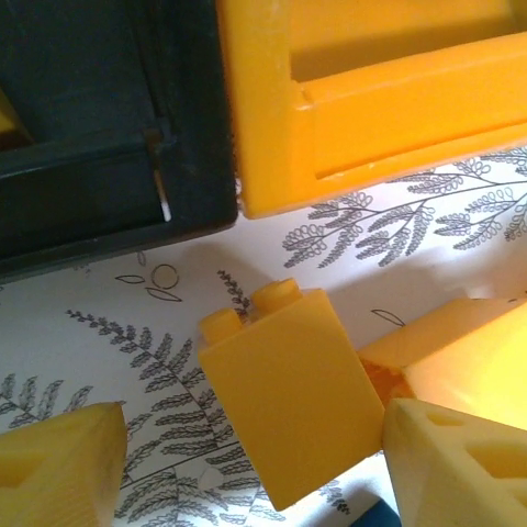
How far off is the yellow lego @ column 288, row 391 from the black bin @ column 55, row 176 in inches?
Approximately 2.5 inches.
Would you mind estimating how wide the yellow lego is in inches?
Approximately 1.2 inches.
